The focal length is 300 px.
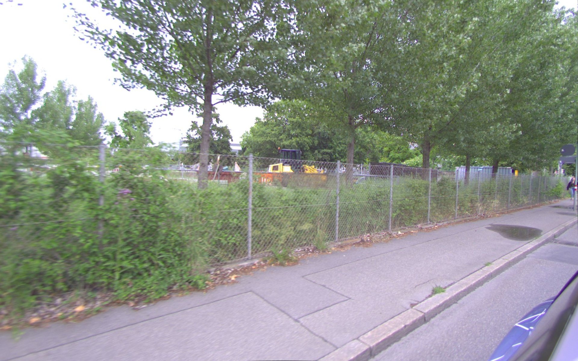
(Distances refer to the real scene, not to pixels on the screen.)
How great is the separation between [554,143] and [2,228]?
22566 mm

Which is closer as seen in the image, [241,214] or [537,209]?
[241,214]

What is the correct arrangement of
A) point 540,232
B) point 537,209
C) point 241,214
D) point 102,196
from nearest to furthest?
1. point 102,196
2. point 241,214
3. point 540,232
4. point 537,209

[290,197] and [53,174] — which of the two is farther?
[290,197]

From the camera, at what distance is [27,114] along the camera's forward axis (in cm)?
2510

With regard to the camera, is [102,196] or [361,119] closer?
[102,196]

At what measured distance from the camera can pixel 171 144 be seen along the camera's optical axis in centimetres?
388

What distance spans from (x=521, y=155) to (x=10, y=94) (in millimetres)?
36084

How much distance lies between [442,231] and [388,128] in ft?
9.90

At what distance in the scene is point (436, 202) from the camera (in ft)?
31.5

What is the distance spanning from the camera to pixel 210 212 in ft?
14.1

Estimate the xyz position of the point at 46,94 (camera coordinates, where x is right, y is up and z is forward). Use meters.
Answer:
(-20.23, 6.72, 25.34)

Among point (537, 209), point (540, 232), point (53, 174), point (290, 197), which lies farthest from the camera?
point (537, 209)

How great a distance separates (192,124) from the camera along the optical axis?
162ft

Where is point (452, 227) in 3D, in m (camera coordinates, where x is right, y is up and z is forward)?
(4.61, -1.34, 8.23)

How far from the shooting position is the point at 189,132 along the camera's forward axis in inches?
2025

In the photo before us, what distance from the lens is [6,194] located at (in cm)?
288

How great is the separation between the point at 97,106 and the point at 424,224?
43.1 m

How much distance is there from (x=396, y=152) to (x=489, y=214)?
163 ft

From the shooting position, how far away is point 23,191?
2.98 metres

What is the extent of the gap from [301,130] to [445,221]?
37079mm

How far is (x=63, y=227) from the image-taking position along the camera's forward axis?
3.10m

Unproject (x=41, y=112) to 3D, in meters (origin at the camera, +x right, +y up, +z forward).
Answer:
(-20.02, 5.13, 24.51)
